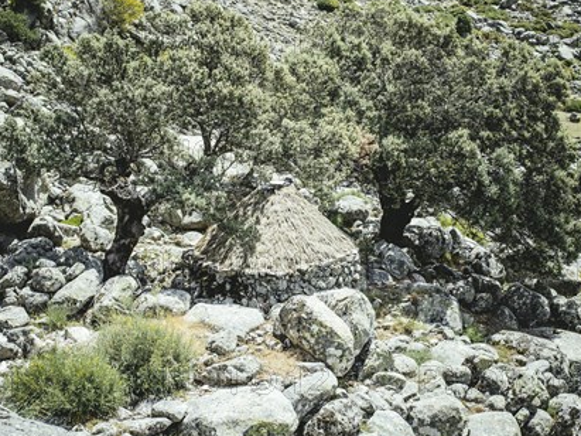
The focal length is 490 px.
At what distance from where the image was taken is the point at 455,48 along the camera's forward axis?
1917 centimetres

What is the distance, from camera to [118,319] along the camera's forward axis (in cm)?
1131

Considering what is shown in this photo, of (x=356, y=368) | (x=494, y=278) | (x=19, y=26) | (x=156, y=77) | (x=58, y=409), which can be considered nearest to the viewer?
(x=58, y=409)

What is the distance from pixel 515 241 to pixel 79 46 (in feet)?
54.2

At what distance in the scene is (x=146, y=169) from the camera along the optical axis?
14.3 m

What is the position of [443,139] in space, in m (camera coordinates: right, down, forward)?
(5.39, -2.79, 17.49)

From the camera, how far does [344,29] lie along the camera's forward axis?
22974 mm

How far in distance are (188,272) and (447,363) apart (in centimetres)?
760

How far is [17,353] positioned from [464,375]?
1059 cm

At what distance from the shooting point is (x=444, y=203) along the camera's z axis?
705 inches

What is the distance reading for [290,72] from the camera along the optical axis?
723 inches

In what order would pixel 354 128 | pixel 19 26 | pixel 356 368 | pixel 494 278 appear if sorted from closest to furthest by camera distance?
1. pixel 356 368
2. pixel 354 128
3. pixel 494 278
4. pixel 19 26

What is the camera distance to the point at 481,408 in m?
12.4

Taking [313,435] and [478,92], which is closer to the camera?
[313,435]

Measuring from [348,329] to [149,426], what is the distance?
495 cm

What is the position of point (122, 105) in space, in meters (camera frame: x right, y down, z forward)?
(-4.65, -3.10, 13.30)

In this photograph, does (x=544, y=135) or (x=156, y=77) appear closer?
(x=156, y=77)

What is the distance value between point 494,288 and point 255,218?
34.0ft

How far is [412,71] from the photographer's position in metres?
18.6

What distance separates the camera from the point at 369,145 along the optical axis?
721 inches

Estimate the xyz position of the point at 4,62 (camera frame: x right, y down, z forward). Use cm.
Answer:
(-1373, -744, 2287)

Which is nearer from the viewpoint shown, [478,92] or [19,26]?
[478,92]

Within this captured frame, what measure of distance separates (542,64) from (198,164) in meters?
14.0
